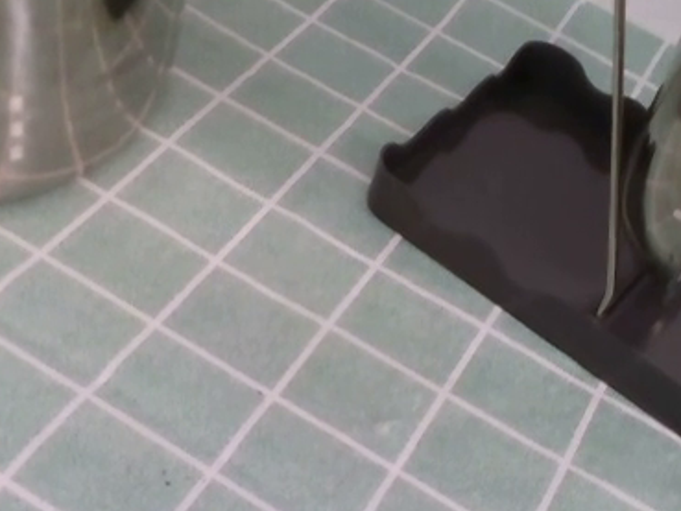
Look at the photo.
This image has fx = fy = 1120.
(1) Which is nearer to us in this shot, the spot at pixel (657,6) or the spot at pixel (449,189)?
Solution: spot at pixel (449,189)
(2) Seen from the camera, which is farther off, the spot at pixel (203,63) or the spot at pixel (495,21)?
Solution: spot at pixel (495,21)
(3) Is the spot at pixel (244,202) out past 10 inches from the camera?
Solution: yes
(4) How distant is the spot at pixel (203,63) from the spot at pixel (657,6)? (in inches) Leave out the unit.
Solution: 10.0
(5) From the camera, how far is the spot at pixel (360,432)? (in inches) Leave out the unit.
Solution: 15.0
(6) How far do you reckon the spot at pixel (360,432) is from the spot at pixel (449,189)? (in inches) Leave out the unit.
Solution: 5.6
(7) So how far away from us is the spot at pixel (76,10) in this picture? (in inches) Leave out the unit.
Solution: 13.9
